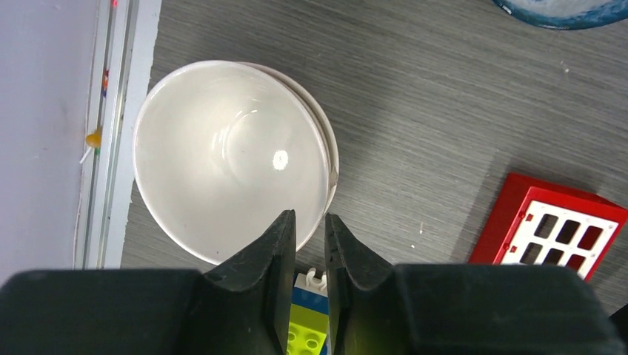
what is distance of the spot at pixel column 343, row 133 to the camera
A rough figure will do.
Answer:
approx. 24 cm
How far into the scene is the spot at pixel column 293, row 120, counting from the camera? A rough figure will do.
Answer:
approx. 22 cm
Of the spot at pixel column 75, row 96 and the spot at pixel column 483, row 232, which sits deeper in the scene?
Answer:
the spot at pixel column 75, row 96
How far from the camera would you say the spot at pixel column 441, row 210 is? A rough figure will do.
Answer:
approx. 25 cm
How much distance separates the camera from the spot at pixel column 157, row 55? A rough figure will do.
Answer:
approx. 24 cm
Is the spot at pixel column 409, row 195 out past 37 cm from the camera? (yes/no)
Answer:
no
